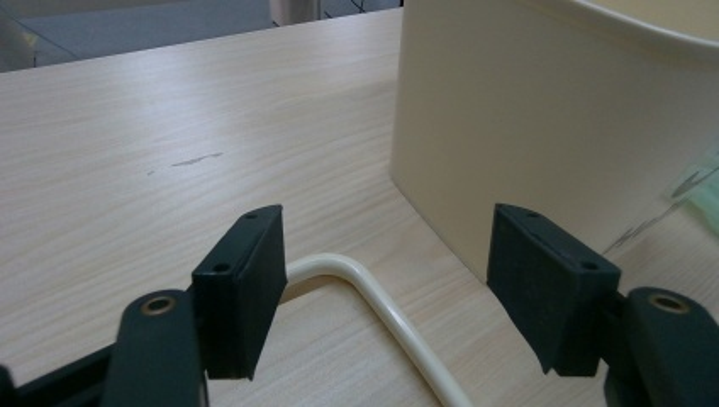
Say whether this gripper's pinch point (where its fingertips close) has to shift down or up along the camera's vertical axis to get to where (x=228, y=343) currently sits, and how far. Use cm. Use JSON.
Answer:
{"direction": "down", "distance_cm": 1.9}

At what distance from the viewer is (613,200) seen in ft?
0.448

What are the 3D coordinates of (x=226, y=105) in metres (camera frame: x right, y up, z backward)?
(-0.115, 0.085, -0.319)

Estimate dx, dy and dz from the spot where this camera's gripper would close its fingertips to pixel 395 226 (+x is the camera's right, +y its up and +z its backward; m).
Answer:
(0.014, -0.007, -0.122)

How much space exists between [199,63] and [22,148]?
16.7 cm

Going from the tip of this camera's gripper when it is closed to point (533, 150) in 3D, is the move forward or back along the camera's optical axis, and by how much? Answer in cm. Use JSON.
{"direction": "forward", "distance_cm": 3.5}

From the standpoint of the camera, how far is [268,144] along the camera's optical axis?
284mm

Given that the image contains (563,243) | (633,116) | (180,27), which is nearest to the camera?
(563,243)

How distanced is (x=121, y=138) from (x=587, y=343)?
0.318m

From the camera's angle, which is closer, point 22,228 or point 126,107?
point 22,228

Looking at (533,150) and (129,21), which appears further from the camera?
(129,21)

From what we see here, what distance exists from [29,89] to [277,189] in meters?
0.260

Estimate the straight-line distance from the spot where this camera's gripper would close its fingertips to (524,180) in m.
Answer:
0.079

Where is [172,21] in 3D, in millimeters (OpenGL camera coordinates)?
(-1020, 1001, -1997)

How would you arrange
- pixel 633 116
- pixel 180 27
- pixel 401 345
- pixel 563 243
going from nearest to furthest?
pixel 563 243, pixel 633 116, pixel 401 345, pixel 180 27

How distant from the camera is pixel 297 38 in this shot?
426 mm

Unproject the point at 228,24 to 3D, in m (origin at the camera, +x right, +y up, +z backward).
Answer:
(-0.720, 0.992, -2.019)

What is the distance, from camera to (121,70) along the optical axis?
351 millimetres

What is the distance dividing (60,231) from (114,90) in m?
0.165

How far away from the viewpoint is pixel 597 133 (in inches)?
4.91

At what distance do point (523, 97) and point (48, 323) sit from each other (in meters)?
0.241

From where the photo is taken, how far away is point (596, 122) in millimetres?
124

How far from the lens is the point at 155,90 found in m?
0.329

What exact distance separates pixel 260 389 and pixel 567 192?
0.509 ft

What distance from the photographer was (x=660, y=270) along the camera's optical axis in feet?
0.744

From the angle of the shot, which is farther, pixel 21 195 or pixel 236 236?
pixel 21 195

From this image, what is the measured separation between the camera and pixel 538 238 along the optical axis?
0.082 m
